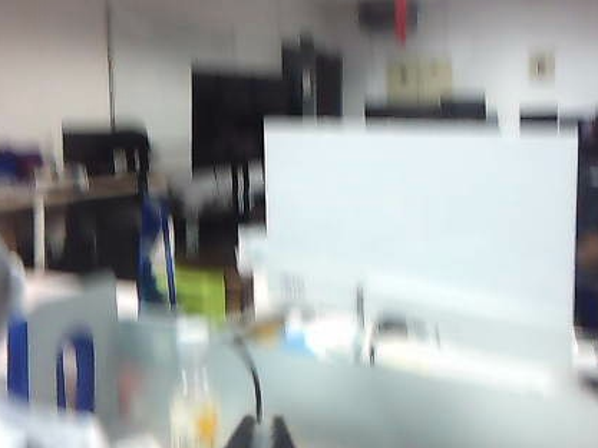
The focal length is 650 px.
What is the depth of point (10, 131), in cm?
440.9
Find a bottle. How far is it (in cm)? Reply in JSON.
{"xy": [194, 405], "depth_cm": 81.6}
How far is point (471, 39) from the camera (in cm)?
642.8
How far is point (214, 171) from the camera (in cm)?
484.0
